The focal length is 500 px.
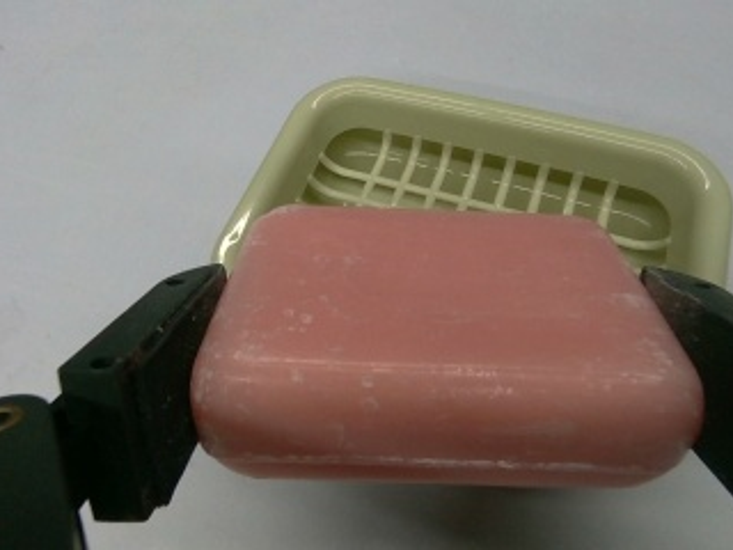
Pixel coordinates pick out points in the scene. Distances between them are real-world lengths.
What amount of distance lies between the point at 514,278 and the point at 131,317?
0.060m

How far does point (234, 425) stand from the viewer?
6.6cm

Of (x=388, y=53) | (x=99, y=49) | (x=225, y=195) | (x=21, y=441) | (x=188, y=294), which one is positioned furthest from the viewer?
(x=99, y=49)

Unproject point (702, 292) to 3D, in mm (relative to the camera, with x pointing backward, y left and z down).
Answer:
(-80, -56, 3)

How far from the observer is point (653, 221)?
13.5cm

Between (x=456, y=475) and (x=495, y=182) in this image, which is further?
(x=495, y=182)

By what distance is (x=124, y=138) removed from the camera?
197mm

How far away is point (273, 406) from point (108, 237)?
5.52 inches

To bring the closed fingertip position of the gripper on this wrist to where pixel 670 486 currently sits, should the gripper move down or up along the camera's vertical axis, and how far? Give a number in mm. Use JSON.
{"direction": "down", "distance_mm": 47}

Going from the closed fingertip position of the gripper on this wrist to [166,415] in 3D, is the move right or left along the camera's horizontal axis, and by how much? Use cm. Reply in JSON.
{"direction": "left", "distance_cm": 4.2}

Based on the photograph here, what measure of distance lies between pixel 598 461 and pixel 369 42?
0.186 metres

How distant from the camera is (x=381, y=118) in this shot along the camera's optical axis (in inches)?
5.96

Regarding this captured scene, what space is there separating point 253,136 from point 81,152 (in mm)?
69

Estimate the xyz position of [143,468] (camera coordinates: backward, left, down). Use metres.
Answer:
(-0.068, 0.030, 0.026)

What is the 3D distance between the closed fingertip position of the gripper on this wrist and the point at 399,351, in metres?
0.045

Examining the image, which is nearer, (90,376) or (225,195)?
(90,376)

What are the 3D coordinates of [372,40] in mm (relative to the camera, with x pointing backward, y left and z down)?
(-204, -3, -96)

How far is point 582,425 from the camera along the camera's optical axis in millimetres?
63

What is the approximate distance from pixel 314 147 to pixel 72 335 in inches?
3.86

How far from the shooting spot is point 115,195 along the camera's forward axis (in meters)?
0.186

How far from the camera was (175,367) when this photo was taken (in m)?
0.075

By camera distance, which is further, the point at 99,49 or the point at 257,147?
the point at 99,49

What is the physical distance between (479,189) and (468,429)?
0.097 m

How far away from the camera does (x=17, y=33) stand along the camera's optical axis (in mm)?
234

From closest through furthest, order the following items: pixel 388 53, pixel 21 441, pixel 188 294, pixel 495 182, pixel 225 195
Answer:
1. pixel 21 441
2. pixel 188 294
3. pixel 495 182
4. pixel 225 195
5. pixel 388 53

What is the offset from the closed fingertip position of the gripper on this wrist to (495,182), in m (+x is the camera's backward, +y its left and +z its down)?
(-0.035, -0.025, -0.034)

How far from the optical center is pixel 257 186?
0.452 feet
